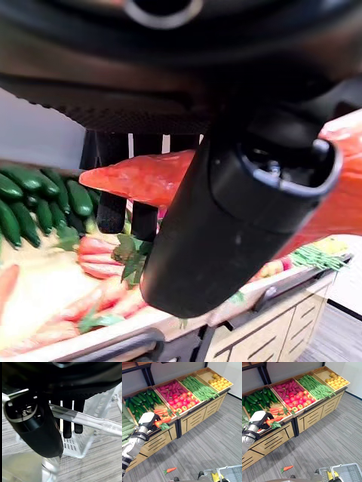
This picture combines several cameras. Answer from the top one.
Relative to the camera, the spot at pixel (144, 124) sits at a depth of 8.0 centimeters.
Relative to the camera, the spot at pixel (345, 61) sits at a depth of 4.9 centimeters.
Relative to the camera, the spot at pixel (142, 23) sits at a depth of 4.3 centimeters.
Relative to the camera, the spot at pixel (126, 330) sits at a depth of 28.4 centimeters.
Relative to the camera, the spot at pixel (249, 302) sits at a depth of 50.2 centimeters.
